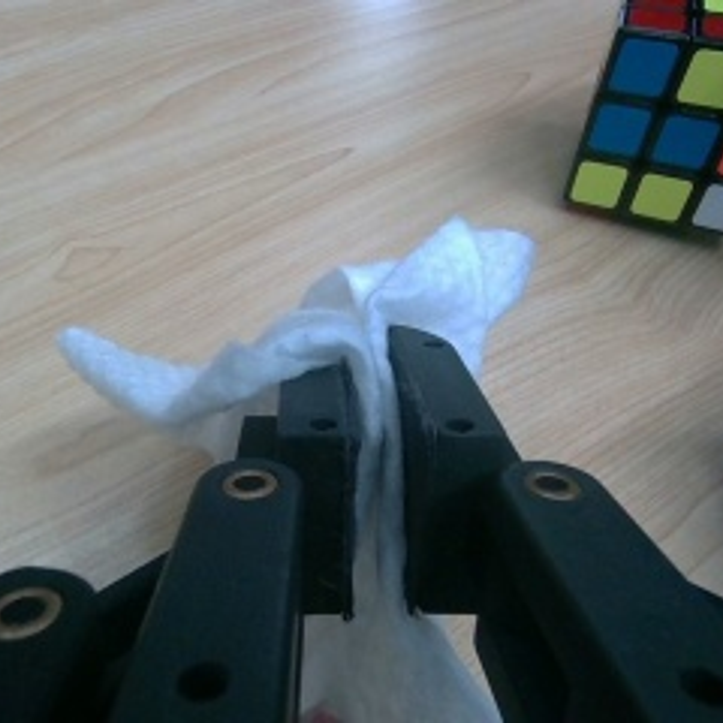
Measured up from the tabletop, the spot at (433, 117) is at 0mm.
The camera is 141mm above the tabletop.
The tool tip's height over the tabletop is 46mm.
